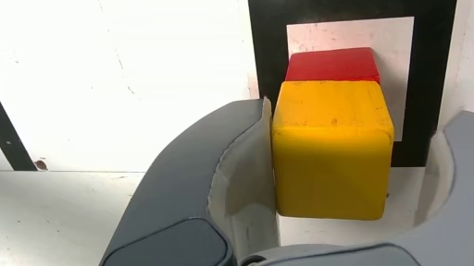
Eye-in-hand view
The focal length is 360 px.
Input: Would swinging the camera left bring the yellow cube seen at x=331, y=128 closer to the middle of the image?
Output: no
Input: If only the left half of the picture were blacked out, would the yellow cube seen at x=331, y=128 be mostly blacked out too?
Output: no
